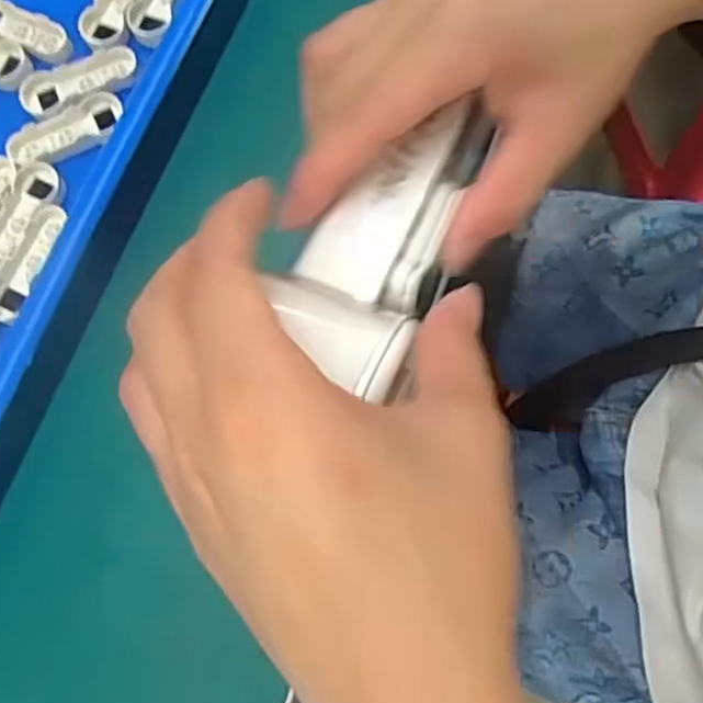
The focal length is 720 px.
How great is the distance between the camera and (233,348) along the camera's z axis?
0.162 m

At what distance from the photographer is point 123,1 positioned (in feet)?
1.060

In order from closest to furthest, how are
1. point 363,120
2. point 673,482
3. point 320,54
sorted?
point 363,120, point 320,54, point 673,482

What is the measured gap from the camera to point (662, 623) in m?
0.388

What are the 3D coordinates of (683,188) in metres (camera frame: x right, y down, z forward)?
(0.402, -0.197, 0.859)

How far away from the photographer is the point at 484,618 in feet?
0.494

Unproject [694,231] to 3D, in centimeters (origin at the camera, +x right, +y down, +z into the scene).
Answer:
(21.8, -7.6, 45.1)

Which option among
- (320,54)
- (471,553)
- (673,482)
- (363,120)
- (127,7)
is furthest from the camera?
(673,482)

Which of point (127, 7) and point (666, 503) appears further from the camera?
point (666, 503)

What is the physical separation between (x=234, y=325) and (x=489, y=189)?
0.379 feet

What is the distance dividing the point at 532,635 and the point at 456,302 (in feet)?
0.964

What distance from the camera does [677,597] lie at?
15.43 inches

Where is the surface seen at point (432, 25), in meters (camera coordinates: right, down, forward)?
(0.024, -0.097, 0.213)

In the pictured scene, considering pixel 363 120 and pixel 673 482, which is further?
pixel 673 482

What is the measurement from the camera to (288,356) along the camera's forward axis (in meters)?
0.162

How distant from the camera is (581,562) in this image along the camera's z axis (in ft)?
1.376

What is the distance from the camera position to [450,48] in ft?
0.691

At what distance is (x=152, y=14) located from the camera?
0.322 m

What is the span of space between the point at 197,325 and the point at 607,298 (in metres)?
0.358

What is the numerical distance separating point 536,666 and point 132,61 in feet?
1.303

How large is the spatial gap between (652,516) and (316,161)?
30.9 cm

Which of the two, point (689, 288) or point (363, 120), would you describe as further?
point (689, 288)

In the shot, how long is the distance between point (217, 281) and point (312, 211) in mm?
69
